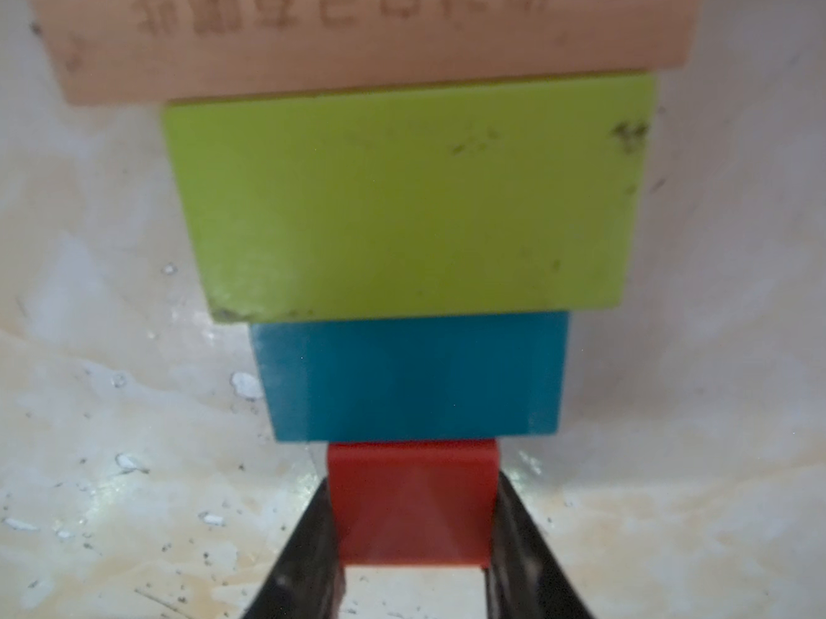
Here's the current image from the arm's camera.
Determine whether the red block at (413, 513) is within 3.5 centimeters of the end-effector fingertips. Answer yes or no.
yes

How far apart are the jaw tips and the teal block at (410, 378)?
0.044 meters

